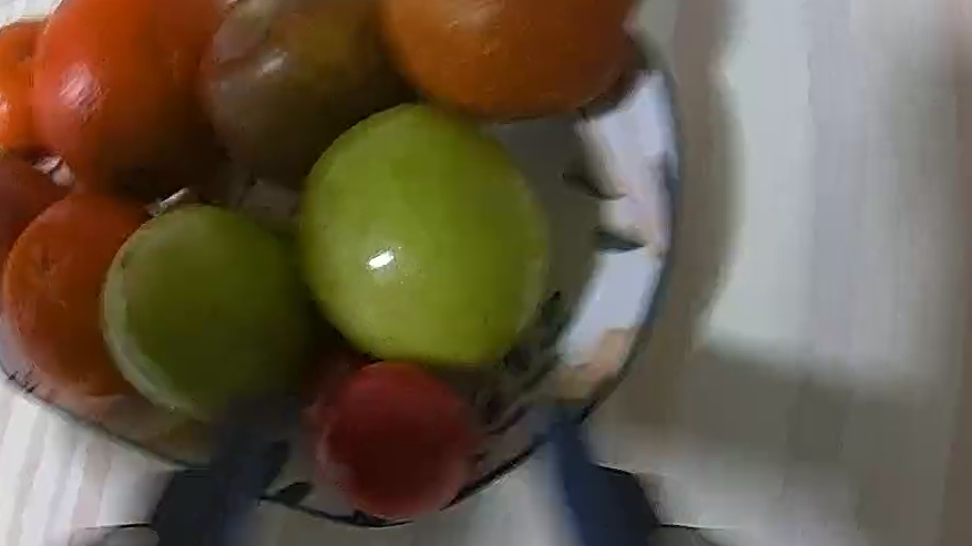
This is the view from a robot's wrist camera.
Prompt: In the real world, how wide is the green apple @ column 419, row 217 in millimetres?
Response: 53 mm.

Prompt: In this picture, how far from the camera is the green apple @ column 419, row 217 in millimetres?
Response: 130 mm.

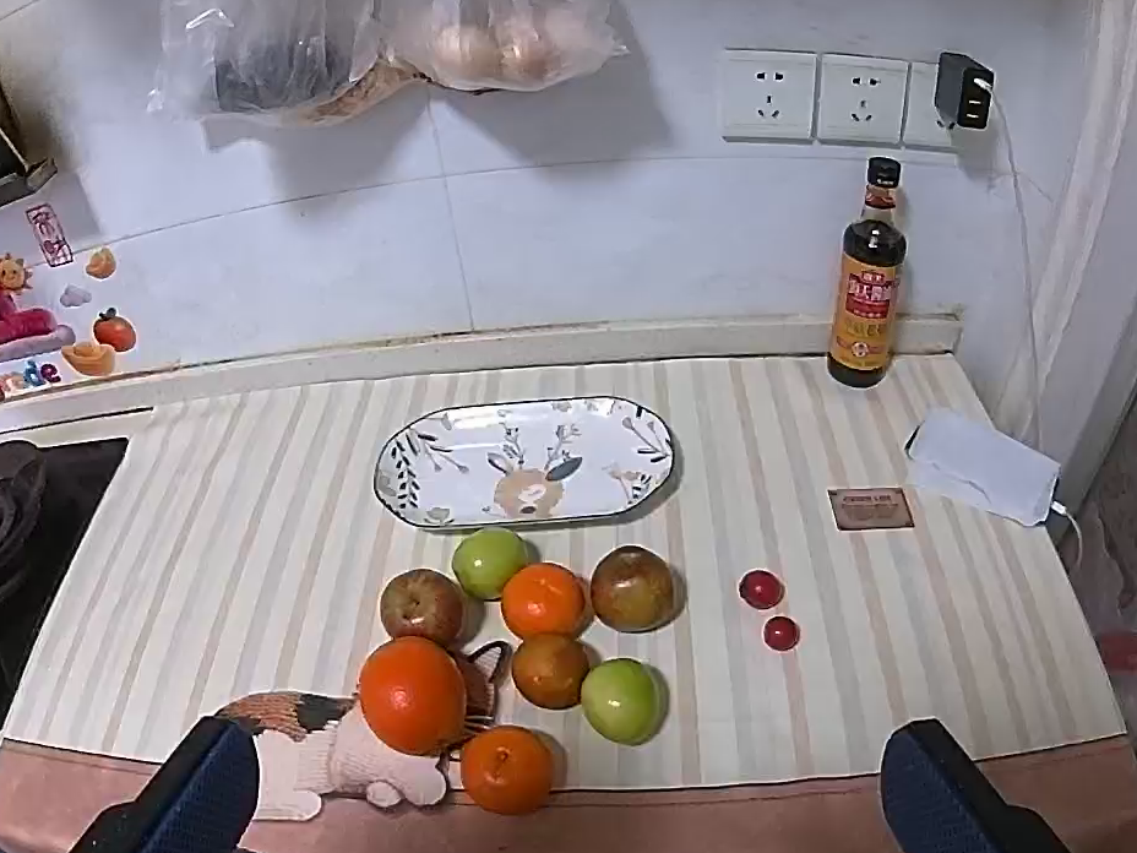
Prompt: In this picture, how far from the camera is the green apple @ column 616, row 695 in millimetres?
Response: 504 mm.

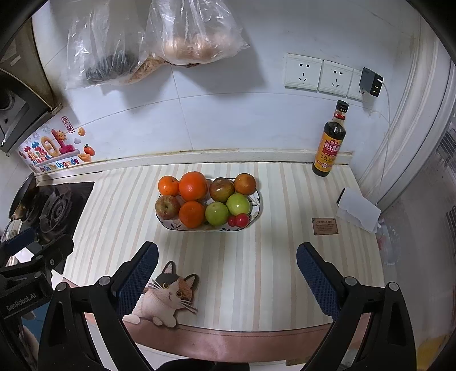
Prompt: In this picture, how far from the camera is the dark sauce bottle in millimetres?
Response: 381 mm.

